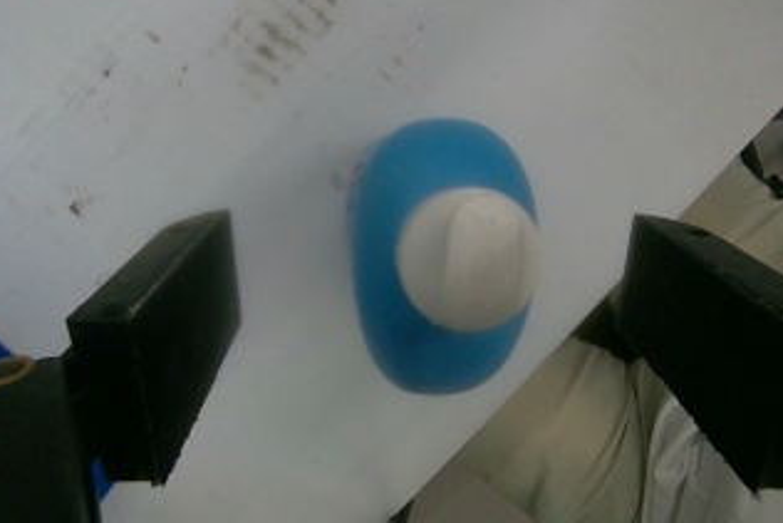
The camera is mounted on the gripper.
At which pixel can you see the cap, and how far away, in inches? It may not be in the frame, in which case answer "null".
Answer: x=467, y=256, 4 inches
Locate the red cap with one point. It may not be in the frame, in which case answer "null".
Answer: null
